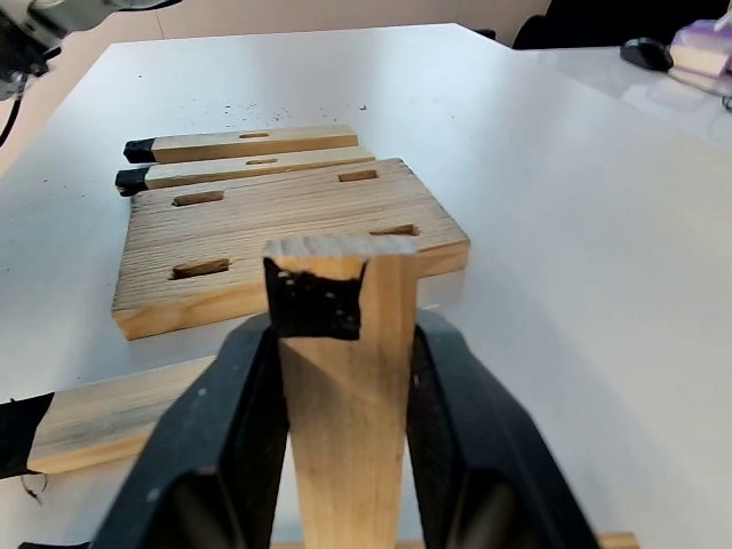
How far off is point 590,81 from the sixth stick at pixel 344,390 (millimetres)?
709 mm
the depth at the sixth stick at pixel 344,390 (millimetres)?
80 mm
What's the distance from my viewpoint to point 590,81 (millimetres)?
555 mm
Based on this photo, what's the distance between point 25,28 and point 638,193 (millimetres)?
548 mm
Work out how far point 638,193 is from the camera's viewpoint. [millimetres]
333 mm
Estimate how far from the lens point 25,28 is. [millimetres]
260 mm
